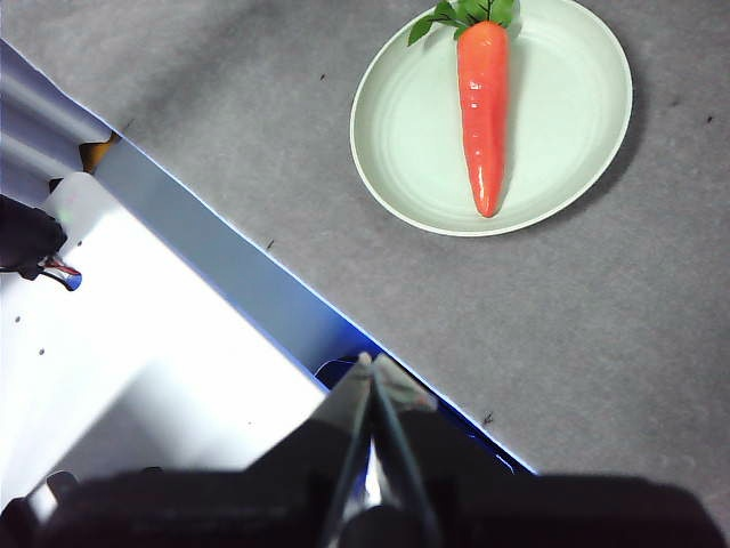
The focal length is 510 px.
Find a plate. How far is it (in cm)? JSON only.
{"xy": [568, 65], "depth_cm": 38.0}
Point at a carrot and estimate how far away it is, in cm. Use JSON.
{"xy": [480, 22], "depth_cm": 38.8}
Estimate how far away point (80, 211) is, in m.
0.51
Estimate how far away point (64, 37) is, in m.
0.59
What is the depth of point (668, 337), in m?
0.32
